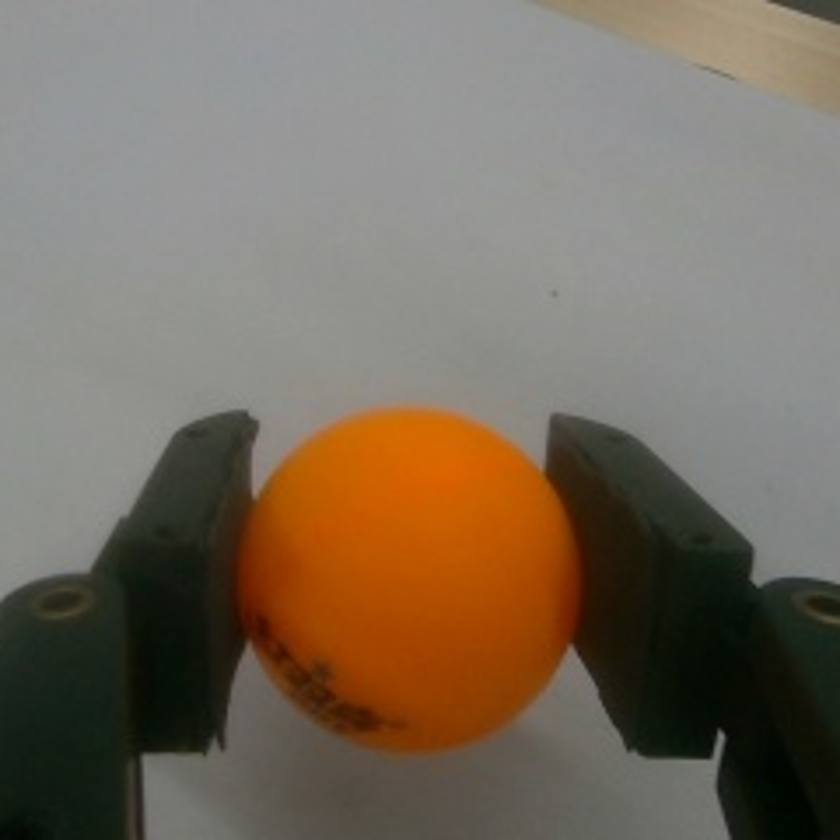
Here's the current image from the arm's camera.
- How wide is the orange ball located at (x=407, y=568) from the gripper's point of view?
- Maybe 3.6 centimetres.
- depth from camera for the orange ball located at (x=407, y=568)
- 7.2 centimetres, roughly.
